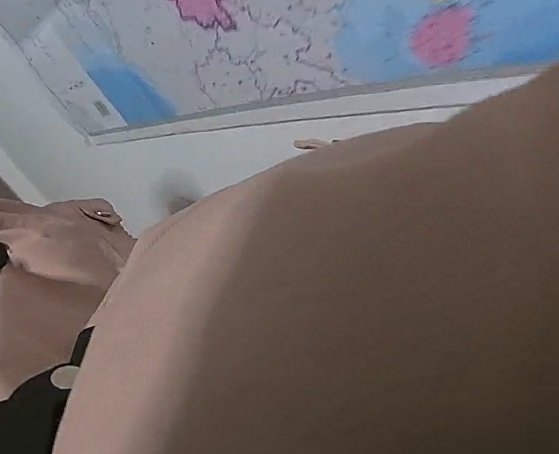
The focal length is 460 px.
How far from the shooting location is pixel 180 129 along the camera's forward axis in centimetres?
40.1

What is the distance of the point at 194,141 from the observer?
404mm

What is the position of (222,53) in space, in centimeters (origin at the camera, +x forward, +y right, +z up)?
(28.6, -3.5, 11.5)

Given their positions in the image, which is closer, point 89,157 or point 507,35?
point 507,35

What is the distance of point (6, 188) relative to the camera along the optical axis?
112.6cm

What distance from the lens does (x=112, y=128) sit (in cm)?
49.5

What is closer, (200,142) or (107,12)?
(107,12)

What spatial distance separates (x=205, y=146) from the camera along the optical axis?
0.399 meters

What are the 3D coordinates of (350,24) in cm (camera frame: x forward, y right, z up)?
(21.2, 3.9, 9.9)

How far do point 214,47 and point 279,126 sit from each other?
71 millimetres

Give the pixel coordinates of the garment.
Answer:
(395, 366)

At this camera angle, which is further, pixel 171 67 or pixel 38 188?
pixel 38 188

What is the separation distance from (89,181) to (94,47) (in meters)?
0.405

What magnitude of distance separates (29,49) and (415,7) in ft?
1.545

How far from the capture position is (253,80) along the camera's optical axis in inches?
11.40

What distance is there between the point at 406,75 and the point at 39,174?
3.269 ft

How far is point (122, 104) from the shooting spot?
1.409ft

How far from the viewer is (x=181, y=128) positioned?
1.309 feet
